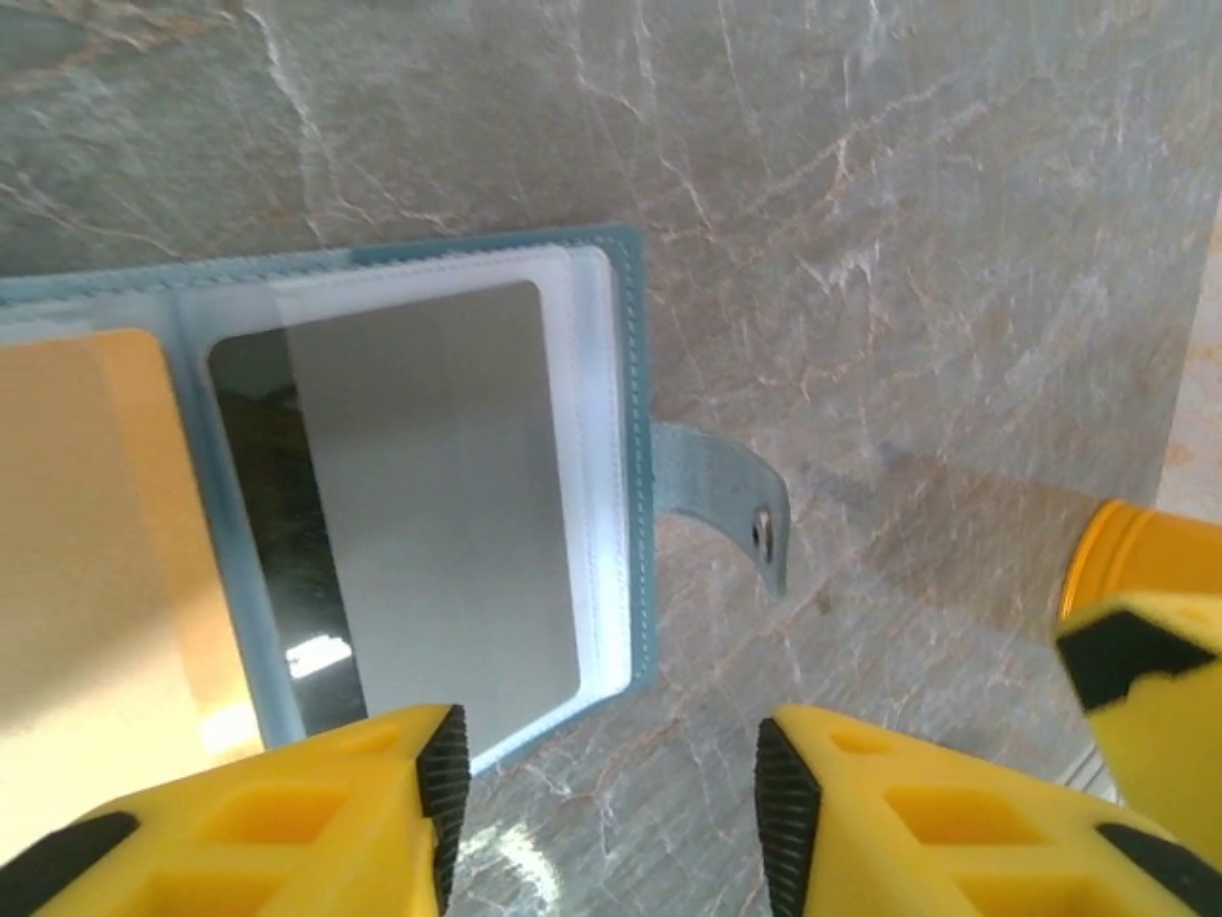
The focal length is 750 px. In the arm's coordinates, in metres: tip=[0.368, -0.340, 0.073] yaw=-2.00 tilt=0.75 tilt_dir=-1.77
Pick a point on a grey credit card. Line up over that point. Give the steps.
Grey credit card: pixel (430, 516)
Where the gripper would land: (424, 606)
Error right in the image ≈ 0.003 m
Error up in the image ≈ 0.016 m
Image right, in the arm's axes = (cos(yaw), sin(yaw)) = (cos(-2.00), sin(-2.00)) = (-0.416, -0.909)
Image up, in the arm's axes = (-sin(yaw), cos(yaw)) = (0.909, -0.416)
Move = error right × image right + error up × image up = 0.003 × (-0.416, -0.909) + 0.016 × (0.909, -0.416) = (0.013, -0.009) m
New position = tip + move = (0.368, -0.340) + (0.013, -0.009) = (0.381, -0.349) m
Distance to move = √(0.013² + (-0.009)²) = 0.016 m
Lined up already (within 0.02 m)? 0.016 < 0.02, so yes
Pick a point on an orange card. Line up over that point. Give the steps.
Orange card: pixel (86, 554)
Where the gripper would land: (424, 606)
Error right in the image ≈ -0.045 m
Error up in the image ≈ 0.023 m
Image right, in the arm's axes = (cos(yaw), sin(yaw)) = (cos(-2.00), sin(-2.00)) = (-0.416, -0.909)
Image up, in the arm's axes = (-sin(yaw), cos(yaw)) = (0.909, -0.416)
Move = error right × image right + error up × image up = -0.045 × (-0.416, -0.909) + 0.023 × (0.909, -0.416) = (0.040, 0.031) m
New position = tip + move = (0.368, -0.340) + (0.040, 0.031) = (0.408, -0.309) m
Distance to move = √(0.040² + 0.031²) = 0.051 m
Lined up already (within 0.02 m)? 0.051 ≥ 0.02, so no
